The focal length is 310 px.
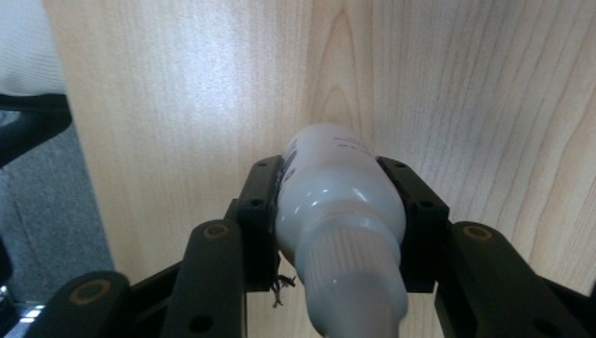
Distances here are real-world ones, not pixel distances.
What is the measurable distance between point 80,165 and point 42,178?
117mm

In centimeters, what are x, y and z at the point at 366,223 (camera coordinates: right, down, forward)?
(1.5, 1.2, 6.7)

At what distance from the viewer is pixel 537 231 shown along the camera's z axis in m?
0.159

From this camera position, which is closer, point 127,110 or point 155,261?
point 127,110

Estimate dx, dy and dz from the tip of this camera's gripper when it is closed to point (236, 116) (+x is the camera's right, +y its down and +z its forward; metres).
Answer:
(-0.036, -0.033, 0.027)

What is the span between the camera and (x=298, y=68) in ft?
0.429

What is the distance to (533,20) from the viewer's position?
0.394 feet

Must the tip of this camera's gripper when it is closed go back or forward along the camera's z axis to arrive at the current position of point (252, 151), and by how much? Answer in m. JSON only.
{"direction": "forward", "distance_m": 0.034}

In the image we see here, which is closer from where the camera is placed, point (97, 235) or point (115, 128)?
point (115, 128)

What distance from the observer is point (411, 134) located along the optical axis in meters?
0.141

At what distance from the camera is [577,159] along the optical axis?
0.143 metres

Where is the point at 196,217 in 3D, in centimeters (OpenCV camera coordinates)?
(-5.4, 2.5, 16.2)

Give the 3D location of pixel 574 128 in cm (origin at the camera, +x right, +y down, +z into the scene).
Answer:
(12.5, -1.8, 13.7)

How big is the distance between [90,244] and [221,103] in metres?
0.991

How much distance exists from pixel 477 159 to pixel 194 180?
0.138 m

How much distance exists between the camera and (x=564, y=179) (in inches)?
5.78

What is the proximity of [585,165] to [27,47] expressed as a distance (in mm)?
300

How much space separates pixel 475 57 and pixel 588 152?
0.074m

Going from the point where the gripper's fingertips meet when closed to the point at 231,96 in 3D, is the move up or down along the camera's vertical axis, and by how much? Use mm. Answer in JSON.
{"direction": "up", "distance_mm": 41}

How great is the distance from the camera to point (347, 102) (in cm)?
13.6

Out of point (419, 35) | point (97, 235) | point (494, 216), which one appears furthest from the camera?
point (97, 235)

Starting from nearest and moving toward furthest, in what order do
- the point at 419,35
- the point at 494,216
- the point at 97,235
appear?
the point at 419,35
the point at 494,216
the point at 97,235

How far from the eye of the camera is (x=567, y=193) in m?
0.150

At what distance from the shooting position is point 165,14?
124mm

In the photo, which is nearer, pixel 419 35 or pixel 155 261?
pixel 419 35

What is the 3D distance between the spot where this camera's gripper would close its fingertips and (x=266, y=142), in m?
0.045

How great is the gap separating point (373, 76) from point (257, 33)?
52mm
